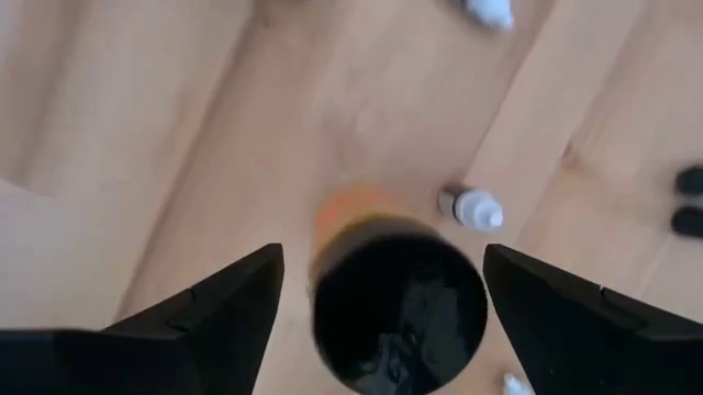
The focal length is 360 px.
The physical width of the white-lidded jar at x=469, y=204 comes out to 0.020 m.
